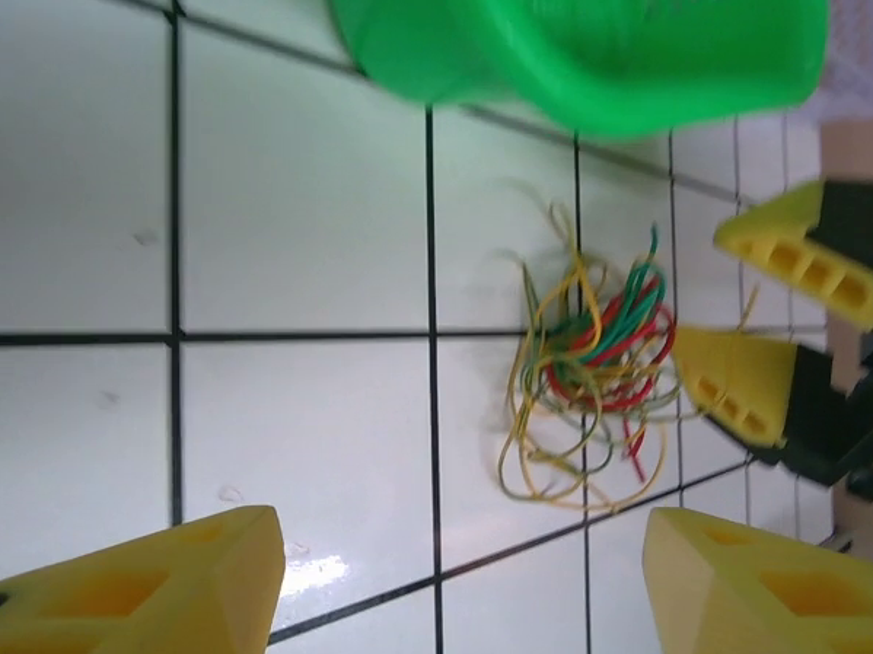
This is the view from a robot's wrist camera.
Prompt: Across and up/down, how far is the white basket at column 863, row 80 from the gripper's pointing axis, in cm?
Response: 27.4 cm to the right, then 4.8 cm up.

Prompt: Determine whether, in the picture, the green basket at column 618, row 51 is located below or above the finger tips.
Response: Above.

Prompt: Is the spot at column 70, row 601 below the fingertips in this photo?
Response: Yes.

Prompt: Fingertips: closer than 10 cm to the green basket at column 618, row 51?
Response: no

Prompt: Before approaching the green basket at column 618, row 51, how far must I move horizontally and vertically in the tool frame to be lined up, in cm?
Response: 9.0 cm to the right, then 6.6 cm up.

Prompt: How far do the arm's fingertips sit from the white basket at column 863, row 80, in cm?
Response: 44.9 cm.

